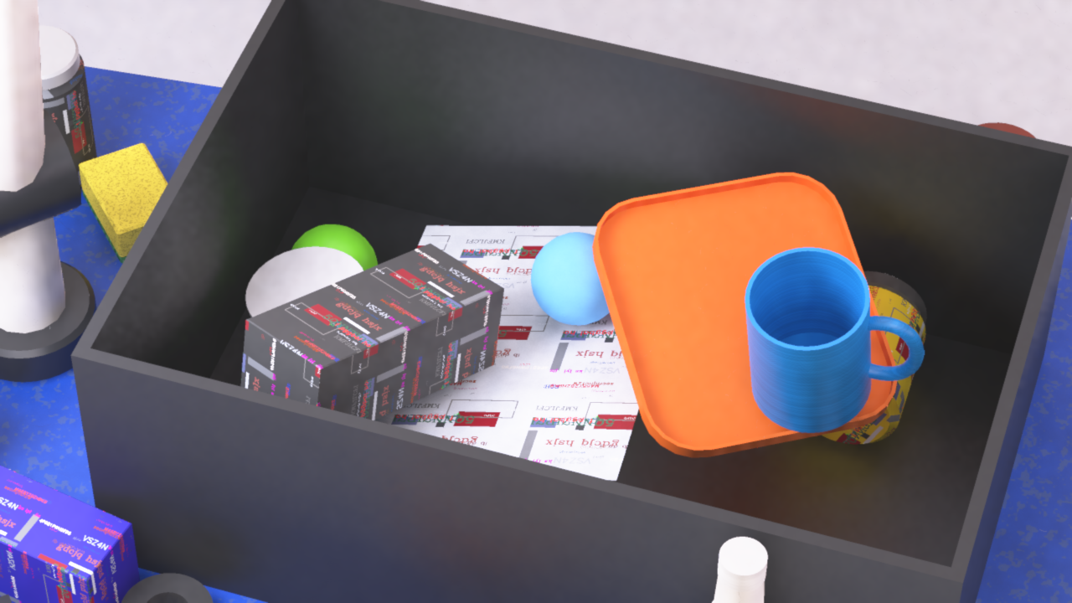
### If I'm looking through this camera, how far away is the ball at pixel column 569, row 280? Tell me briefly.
2.14 m.

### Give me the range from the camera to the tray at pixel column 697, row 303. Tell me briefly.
Looks like 2.13 m.

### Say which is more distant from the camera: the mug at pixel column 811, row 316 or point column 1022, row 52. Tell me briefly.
Point column 1022, row 52 sits farther back.

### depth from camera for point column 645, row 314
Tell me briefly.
The camera is 2.12 m from point column 645, row 314.

